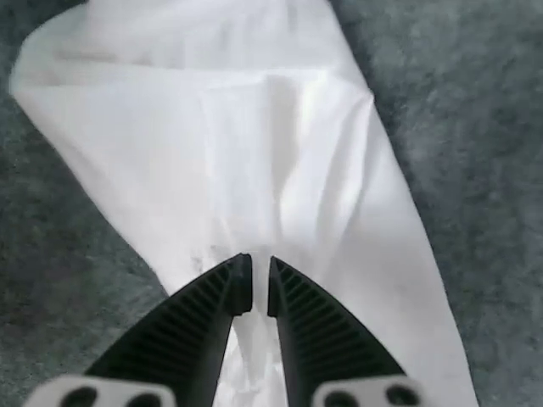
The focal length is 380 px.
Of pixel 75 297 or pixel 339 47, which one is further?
pixel 75 297

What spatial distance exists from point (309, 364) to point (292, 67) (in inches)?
3.96

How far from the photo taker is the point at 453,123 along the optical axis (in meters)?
0.158

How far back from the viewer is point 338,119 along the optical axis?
0.144 m

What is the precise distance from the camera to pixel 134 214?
16.0 cm

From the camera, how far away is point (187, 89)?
0.144 metres

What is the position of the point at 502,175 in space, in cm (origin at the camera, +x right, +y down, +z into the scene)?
(10.1, -1.1, 16.7)

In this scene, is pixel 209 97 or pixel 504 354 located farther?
pixel 504 354

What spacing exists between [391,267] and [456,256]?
40 mm

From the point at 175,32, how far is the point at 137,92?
0.085 feet

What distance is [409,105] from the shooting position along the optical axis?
0.155m

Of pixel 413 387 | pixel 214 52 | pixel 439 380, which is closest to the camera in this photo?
pixel 413 387

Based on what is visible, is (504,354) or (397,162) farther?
(504,354)

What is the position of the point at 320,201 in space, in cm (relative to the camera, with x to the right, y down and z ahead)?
(2.1, 0.0, 15.1)

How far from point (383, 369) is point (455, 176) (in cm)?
11.2

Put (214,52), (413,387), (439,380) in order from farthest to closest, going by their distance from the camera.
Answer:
(439,380)
(214,52)
(413,387)

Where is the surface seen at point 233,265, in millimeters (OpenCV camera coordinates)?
(-11, 21, 126)

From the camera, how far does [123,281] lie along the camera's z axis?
7.36 inches

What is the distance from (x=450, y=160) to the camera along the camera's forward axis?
0.538 feet

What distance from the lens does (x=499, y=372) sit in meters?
0.214

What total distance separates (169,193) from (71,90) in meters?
0.052

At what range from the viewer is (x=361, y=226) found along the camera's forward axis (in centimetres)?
15.9

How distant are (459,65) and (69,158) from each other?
0.513 ft
